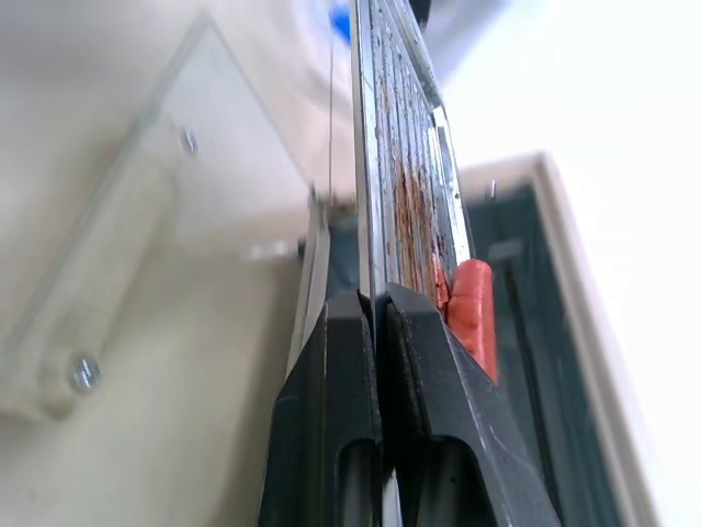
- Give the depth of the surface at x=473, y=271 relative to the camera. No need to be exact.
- Approximately 16cm
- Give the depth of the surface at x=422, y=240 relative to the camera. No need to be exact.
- Approximately 15cm
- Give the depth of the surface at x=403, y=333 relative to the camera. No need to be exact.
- Approximately 7cm
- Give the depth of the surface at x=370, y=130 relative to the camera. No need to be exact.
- Approximately 10cm
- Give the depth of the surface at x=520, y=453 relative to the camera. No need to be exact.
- Approximately 6cm
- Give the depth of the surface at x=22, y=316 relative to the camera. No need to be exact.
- Approximately 13cm
